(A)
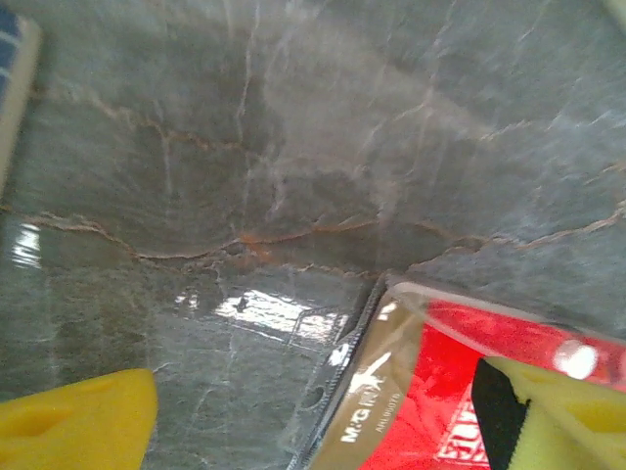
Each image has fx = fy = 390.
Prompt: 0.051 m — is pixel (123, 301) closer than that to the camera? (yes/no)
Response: no

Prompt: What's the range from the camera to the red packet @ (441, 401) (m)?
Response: about 0.126 m

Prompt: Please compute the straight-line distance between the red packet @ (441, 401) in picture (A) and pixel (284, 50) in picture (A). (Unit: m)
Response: about 0.116 m

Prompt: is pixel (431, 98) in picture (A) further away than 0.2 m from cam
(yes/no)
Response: no

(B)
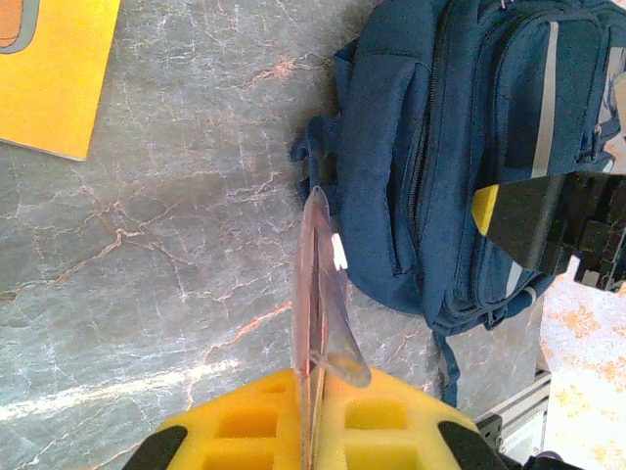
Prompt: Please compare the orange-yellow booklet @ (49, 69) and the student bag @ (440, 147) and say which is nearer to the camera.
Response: the orange-yellow booklet

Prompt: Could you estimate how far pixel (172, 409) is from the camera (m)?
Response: about 0.239 m

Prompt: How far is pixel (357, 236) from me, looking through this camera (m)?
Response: about 0.267 m

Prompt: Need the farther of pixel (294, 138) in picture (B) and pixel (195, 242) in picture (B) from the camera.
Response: pixel (294, 138) in picture (B)

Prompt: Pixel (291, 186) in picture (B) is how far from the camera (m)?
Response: about 0.279 m

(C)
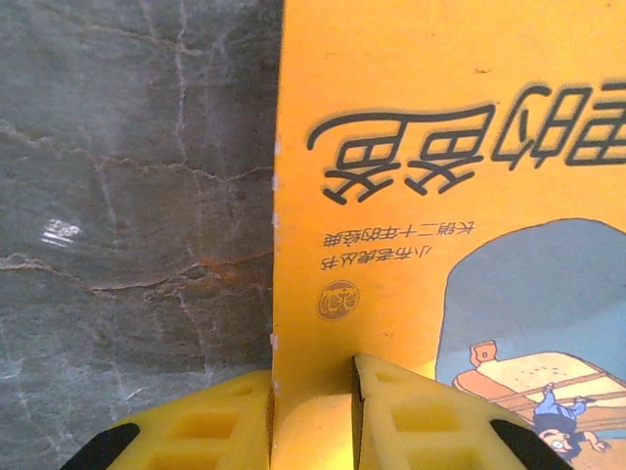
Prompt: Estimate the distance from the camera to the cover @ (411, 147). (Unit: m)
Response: about 0.070 m

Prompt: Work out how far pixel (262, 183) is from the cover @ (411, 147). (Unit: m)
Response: about 0.032 m

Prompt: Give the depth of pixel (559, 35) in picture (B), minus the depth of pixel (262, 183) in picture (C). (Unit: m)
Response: 0.178 m

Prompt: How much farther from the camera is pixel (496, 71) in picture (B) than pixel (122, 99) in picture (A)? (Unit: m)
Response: 0.152 m

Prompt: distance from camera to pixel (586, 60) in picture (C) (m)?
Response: about 0.070 m

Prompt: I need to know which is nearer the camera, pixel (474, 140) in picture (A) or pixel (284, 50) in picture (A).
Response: pixel (284, 50) in picture (A)

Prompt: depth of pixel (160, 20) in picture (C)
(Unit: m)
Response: about 0.067 m

